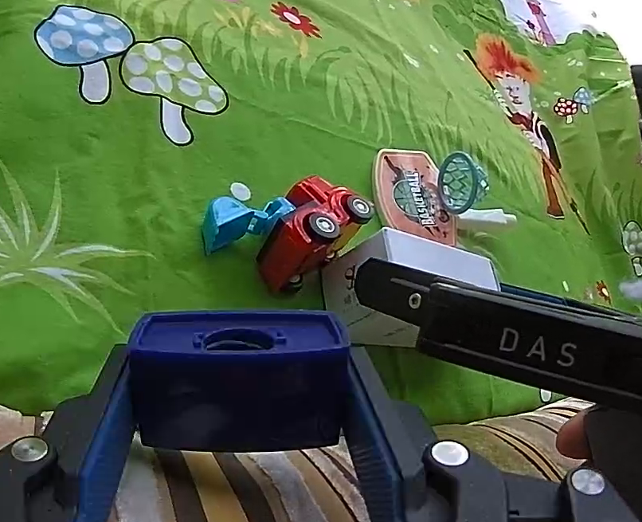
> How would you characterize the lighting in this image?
The scene is brightly lit, with an overexposed area in the upper right corner.
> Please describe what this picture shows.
A dark gripper with blue parts extends over a green illustrated cloth on which a red and blue toy vehicle, a white box and a small toy basketball hoop are lying.
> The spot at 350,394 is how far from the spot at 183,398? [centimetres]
3.7 cm
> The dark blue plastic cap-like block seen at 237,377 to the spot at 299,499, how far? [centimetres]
4.1 cm
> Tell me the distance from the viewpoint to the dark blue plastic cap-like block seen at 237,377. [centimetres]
10.5 cm
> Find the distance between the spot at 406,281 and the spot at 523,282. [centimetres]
21.6 cm
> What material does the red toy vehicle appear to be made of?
Molded plastic
